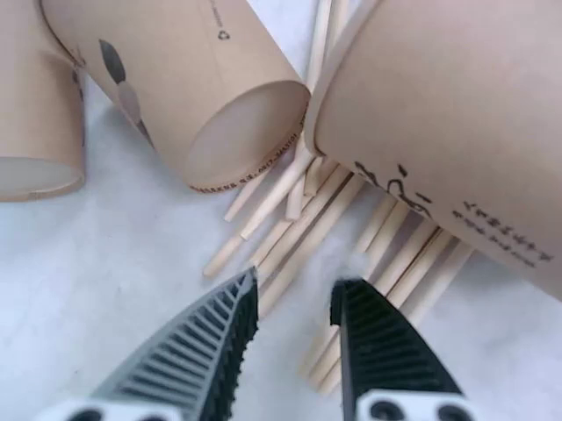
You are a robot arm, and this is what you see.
Question: What's the z-distance of pixel (68,303) from the camera?
Answer: 6.7 inches

Question: Work out how far pixel (175,60) is from the camera's viewpoint.
Answer: 4.5 inches

Question: How far does pixel (546,146) lie from the point of view of this shot?
Answer: 3.0 inches

Question: Q: distance between pixel (175,60) and pixel (323,229)?
Answer: 3.0 inches

Question: What's the range from the camera to pixel (123,204)?
Answer: 7.0 inches

Question: Of pixel (385,303) and pixel (118,269), which one is farther from the camera?
Answer: pixel (118,269)

